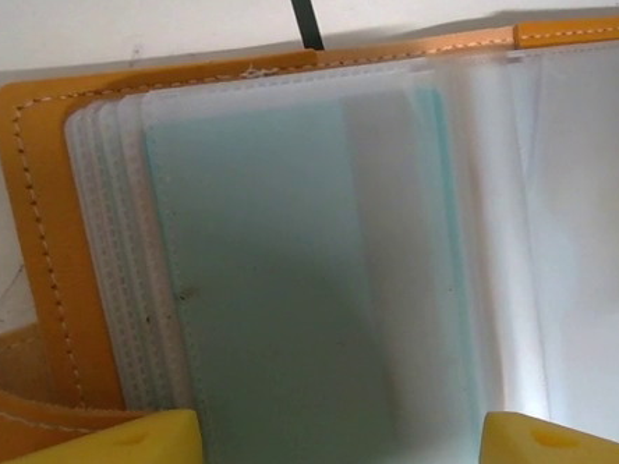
<question>Find the depth of the spot at 66,284. A rough figure will do.</question>
<answer>about 10cm</answer>
<question>What's the length of the vector from the spot at 183,89 to the spot at 81,172? A rough figure will do.</question>
<answer>about 2cm</answer>
<question>What's the distance between the spot at 516,284 and the spot at 300,457? A rough figure will do.</question>
<answer>about 5cm</answer>
<question>Need depth of the spot at 183,89 from the camera. A rough figure will do.</question>
<answer>about 9cm</answer>
<question>Find the distance between the spot at 81,172 and the camera. A rough figure will do.</question>
<answer>about 9cm</answer>
<question>I want to know how far the spot at 508,159 is from the spot at 66,284. A rough figure will do.</question>
<answer>about 9cm</answer>
<question>How far is the spot at 508,159 from where the picture was taken? A rough figure will do.</question>
<answer>about 11cm</answer>
<question>For this image, determine the depth of the spot at 516,284. A rough figure will do.</question>
<answer>about 11cm</answer>
